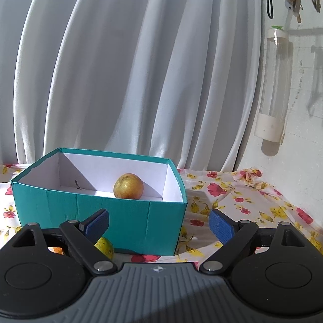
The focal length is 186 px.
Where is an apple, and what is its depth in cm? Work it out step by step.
Pixel: (128, 186)
Edge pixels: (114, 185), (144, 187)
Size in the image = sqrt((144 - 114)^2 + (187 - 185)^2) = 30 px
Real size ≈ 7.0 cm
Distance = focal length * real size / size in the image = 186 * 7.0 / 30 = 43.4 cm
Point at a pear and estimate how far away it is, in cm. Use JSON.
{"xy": [105, 247], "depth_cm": 22.7}
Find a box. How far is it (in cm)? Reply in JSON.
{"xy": [131, 219], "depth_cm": 25.7}
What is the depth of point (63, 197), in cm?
23.7
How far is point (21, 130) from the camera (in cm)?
44.1
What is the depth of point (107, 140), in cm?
57.6
